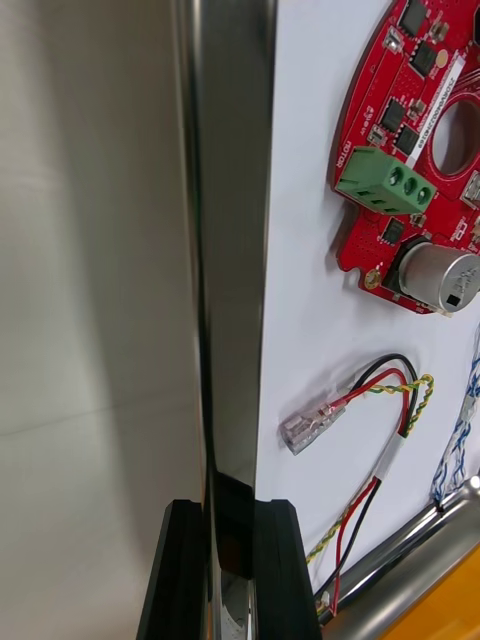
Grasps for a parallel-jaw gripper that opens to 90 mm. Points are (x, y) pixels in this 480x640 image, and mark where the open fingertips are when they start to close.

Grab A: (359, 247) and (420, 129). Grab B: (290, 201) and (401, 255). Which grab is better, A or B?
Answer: A

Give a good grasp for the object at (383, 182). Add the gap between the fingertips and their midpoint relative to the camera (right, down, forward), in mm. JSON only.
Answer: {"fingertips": [[356, 237], [410, 133]], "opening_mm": 36, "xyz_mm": [50, -44, 131]}

